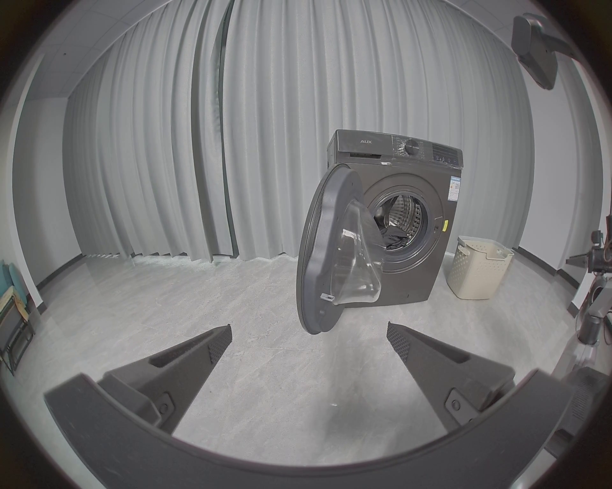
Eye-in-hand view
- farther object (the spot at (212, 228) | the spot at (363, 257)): spot at (212, 228)
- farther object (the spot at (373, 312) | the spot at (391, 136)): spot at (373, 312)
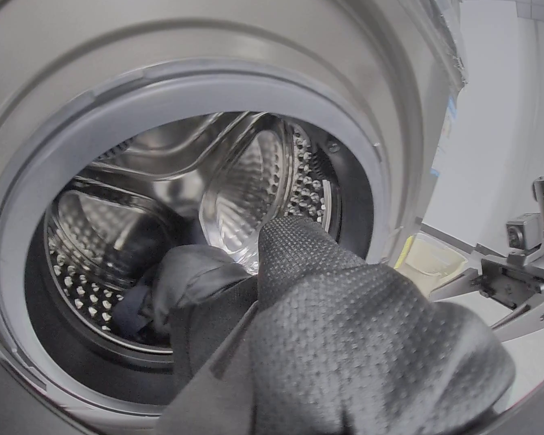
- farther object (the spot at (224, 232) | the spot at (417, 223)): spot at (224, 232)
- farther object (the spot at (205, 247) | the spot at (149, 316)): spot at (205, 247)
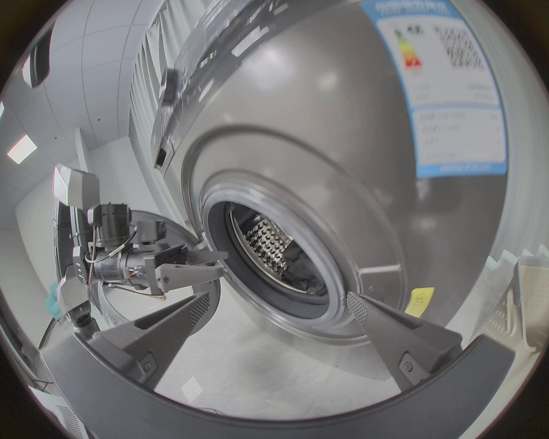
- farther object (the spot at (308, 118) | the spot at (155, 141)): spot at (155, 141)
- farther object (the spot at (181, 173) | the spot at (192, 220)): spot at (192, 220)
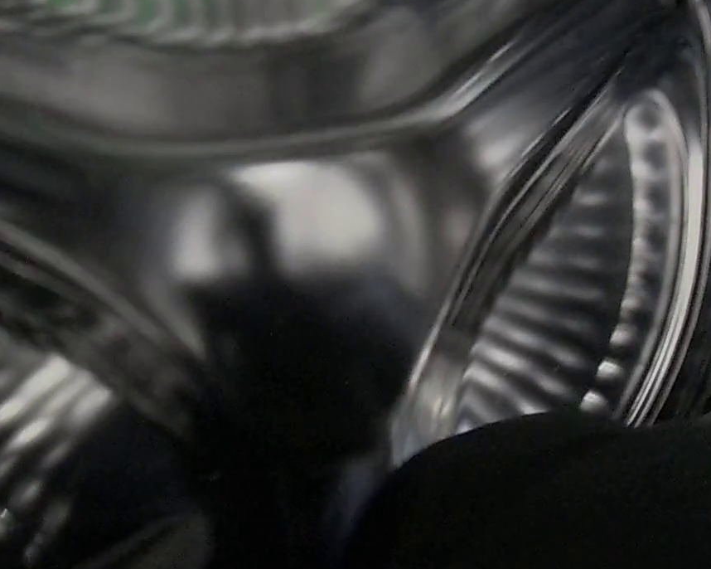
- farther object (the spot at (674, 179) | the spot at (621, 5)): spot at (674, 179)
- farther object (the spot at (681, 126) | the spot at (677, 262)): spot at (677, 262)
